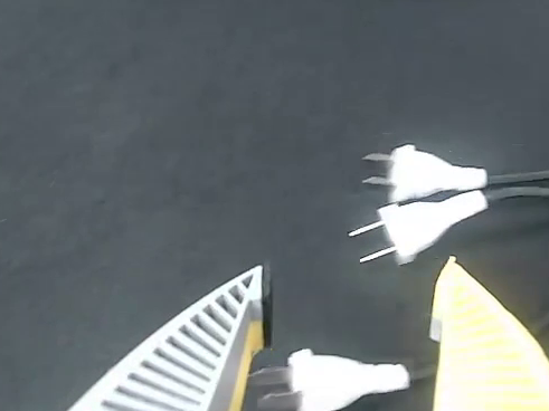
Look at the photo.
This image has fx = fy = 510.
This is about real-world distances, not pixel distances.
the spot at 83,194 ↔ the spot at 160,232 distance - 3.7 cm
distance from camera to the spot at 83,194 - 21.7 cm
the spot at 195,403 distance from the spot at 484,370 - 4.8 cm
the spot at 136,300 distance from viewpoint - 19.7 cm
